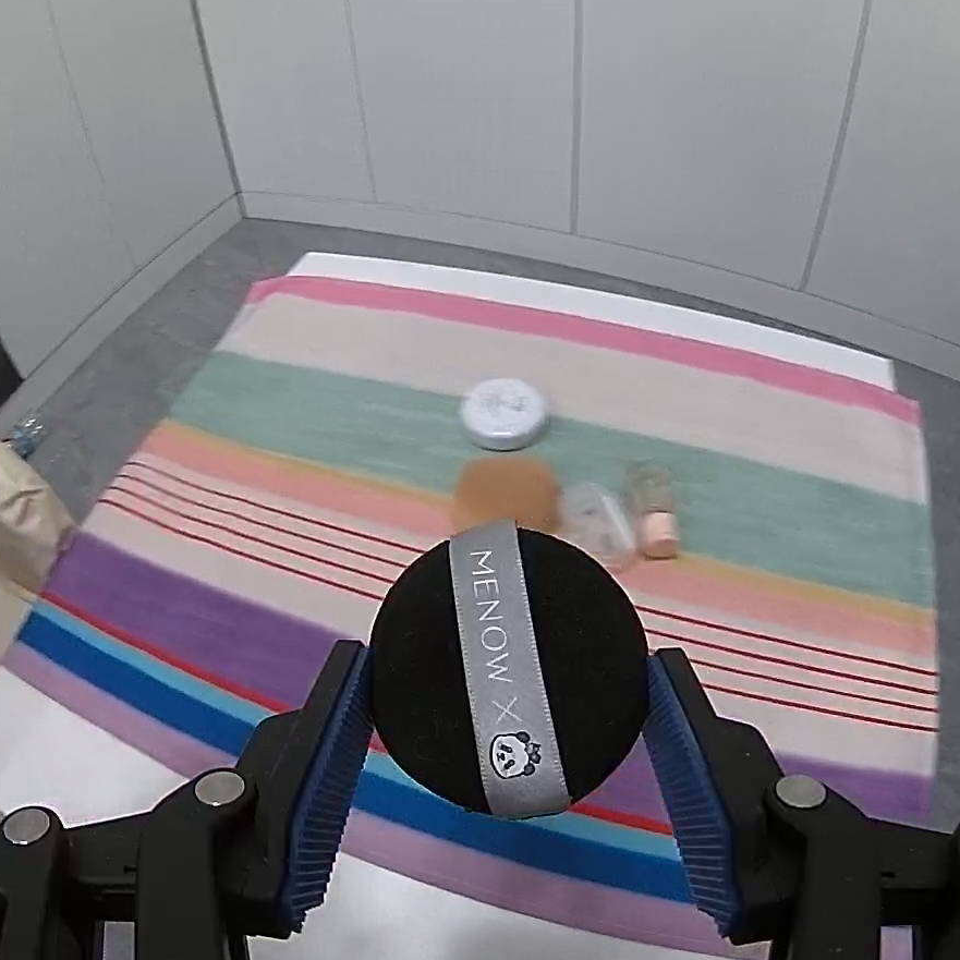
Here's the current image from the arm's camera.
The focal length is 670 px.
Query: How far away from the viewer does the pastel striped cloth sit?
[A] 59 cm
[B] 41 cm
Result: [B] 41 cm
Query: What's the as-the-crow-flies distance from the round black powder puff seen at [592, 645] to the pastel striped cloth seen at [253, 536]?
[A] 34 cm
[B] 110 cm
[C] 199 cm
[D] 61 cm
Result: [A] 34 cm
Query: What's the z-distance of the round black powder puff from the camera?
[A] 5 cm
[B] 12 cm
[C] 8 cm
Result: [B] 12 cm
